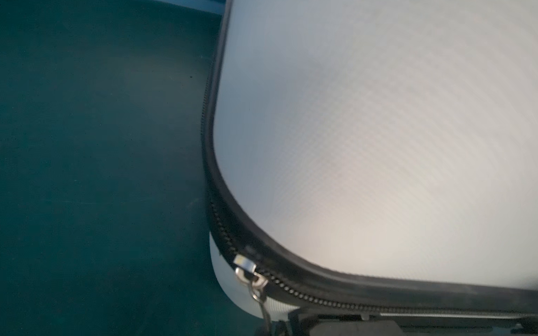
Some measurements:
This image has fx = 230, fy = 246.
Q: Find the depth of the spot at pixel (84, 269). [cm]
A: Depth: 15.0 cm.
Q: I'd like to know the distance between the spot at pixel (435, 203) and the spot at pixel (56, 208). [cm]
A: About 22.1 cm apart.
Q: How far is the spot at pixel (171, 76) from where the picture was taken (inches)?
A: Close to 11.0 in.
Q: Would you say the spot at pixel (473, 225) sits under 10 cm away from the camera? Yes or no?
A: yes
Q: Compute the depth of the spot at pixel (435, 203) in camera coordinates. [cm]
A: I'd estimate 5.5 cm.
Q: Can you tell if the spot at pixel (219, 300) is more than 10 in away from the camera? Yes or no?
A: no
